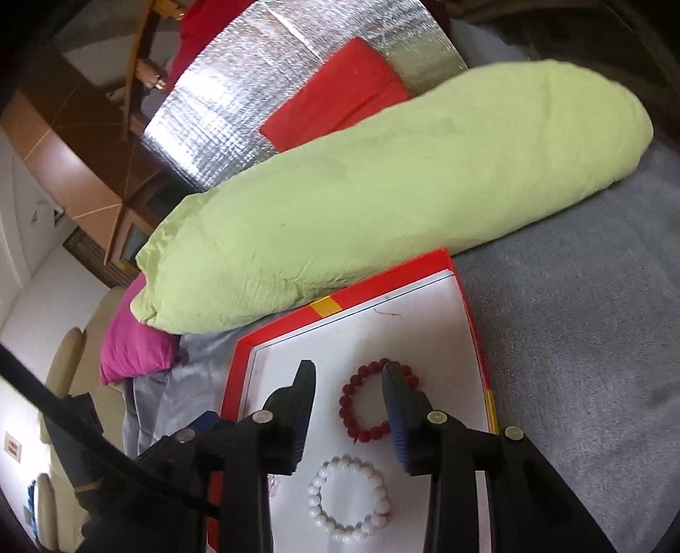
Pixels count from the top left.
Say how far the spot at (x=231, y=411) is from the spot at (x=506, y=400). Answer in cm.
Answer: Roughly 27.6cm.
If I'm looking through this camera, how far away is the spot at (x=539, y=163) in cm?
Answer: Roughly 12.6cm.
What's the 3D distance the spot at (x=539, y=163) to the spot at (x=543, y=425) in cm?
Answer: Roughly 16.9cm.
Report the depth value at the spot at (x=513, y=480). Answer in cm.
Answer: Roughly 4.8cm.
What depth does the camera see the spot at (x=538, y=414) at in cm?
Answer: Roughly 11.1cm.
I'm trying to figure out if the spot at (x=231, y=411) or the spot at (x=522, y=166) is closer to the camera. Which?
Answer: The spot at (x=522, y=166).
Give me the range from the camera to the spot at (x=506, y=400). Answer in cm.
Answer: Roughly 13.0cm.
